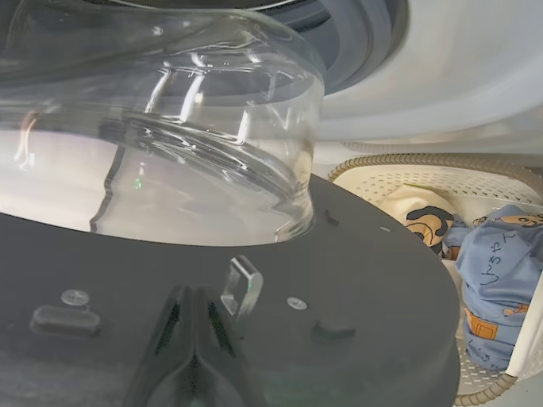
distance from camera to point (522, 308) (cm) = 42.3
straight-line distance point (429, 159) to point (338, 145) (cm) = 9.5
estimated depth of point (497, 243) (cm) = 44.1
Euclidean point (522, 308)–point (497, 243) (cm) = 6.5
point (510, 371) or point (338, 145) farther away = point (338, 145)
camera depth of point (429, 159) (cm) = 45.6
which farther point (514, 324) or point (469, 219) = point (469, 219)
